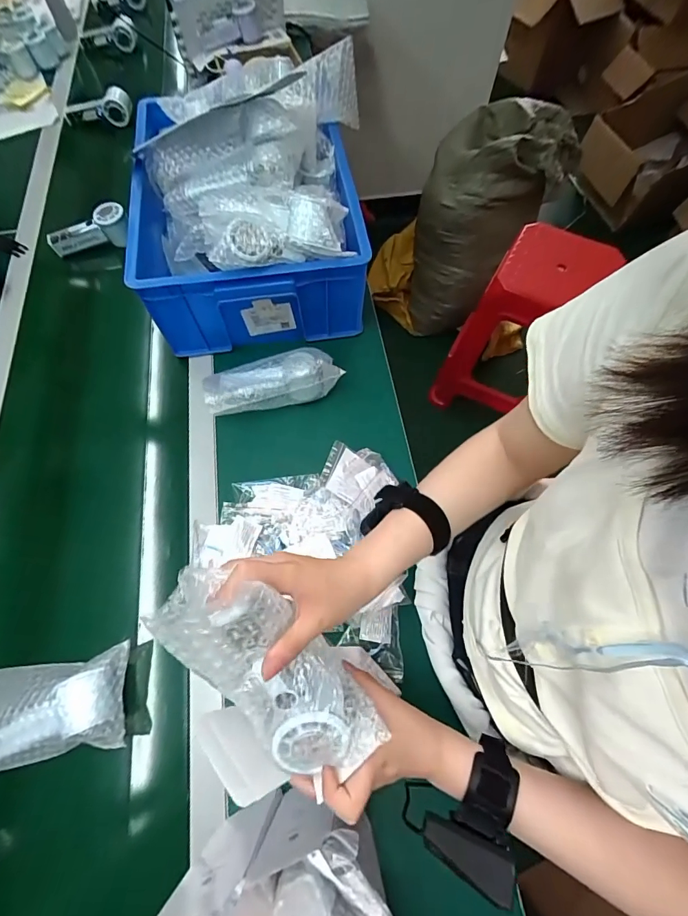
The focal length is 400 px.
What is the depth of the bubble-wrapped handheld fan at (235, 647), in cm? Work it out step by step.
Endpoints: (178, 575), (361, 764)
True size ≈ 18.8 cm
Size in pixels = √((361 - 178)² + (764 - 575)²) = 263 px
Distance = focal length · true size / size in pixels = 400 · 18.8 / 263 = 28.6 cm
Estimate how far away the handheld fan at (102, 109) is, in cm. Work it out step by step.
Endpoints: (66, 107), (131, 117)
True size ≈ 15.6 cm
Size in pixels = √((131 - 66)² + (117 - 107)²) = 66 px
Distance = focal length · true size / size in pixels = 400 · 15.6 / 66 = 94.5 cm
